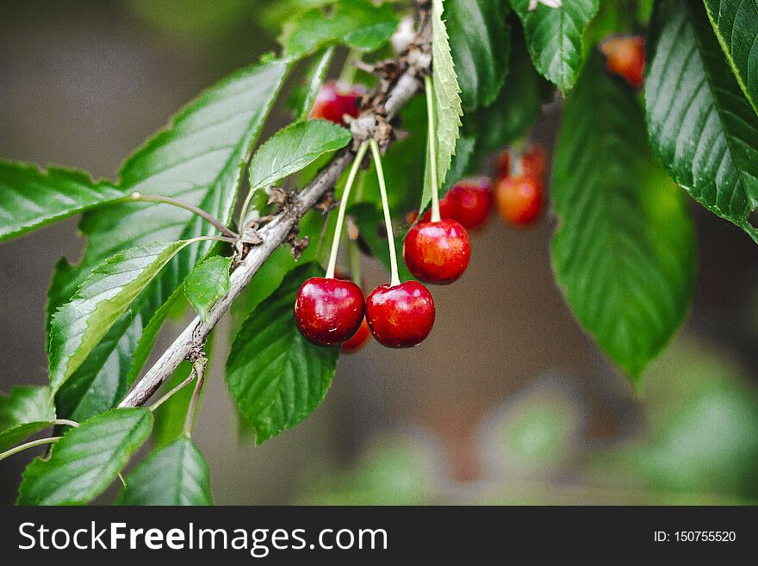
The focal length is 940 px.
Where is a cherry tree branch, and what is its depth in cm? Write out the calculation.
Position in the image: (295, 208)
Opposite edges: (137, 405), (430, 26)
Apparent size = √((430 - 137)² + (405 - 26)²) = 479 px
Actual size ≈ 13.9 cm
Depth = focal length · actual size / apparent size = 940 · 13.9 / 479 = 27.3 cm
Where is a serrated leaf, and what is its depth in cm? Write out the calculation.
Position in the image: (183, 177)
Opposite edges: (69, 404), (252, 65)
Apparent size = √((252 - 69)² + (404 - 65)²) = 385 px
Actual size ≈ 12.4 cm
Depth = focal length · actual size / apparent size = 940 · 12.4 / 385 = 30.3 cm
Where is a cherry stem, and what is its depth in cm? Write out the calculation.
Position in the image: (386, 214)
Opposite edges: (372, 138), (396, 284)
Apparent size = √((396 - 372)² + (284 - 138)²) = 148 px
Actual size ≈ 4.2 cm
Depth = focal length · actual size / apparent size = 940 · 4.2 / 148 = 26.7 cm
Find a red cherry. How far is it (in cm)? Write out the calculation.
Position in the image: (400, 314)
Opposite edges: (369, 324), (433, 303)
Apparent size = √((433 - 369)² + (324 - 303)²) = 67 px
Actual size ≈ 1.9 cm
Depth = focal length · actual size / apparent size = 940 · 1.9 / 67 = 26.7 cm
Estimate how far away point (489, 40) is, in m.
0.299
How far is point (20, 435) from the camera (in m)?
0.256
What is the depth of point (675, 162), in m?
0.289
